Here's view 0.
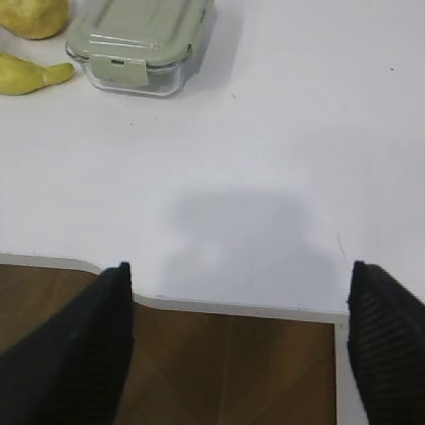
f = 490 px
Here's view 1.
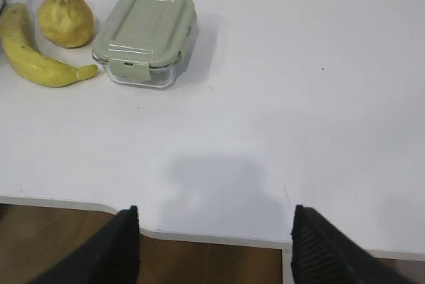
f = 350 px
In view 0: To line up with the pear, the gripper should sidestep left.
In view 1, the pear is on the left.
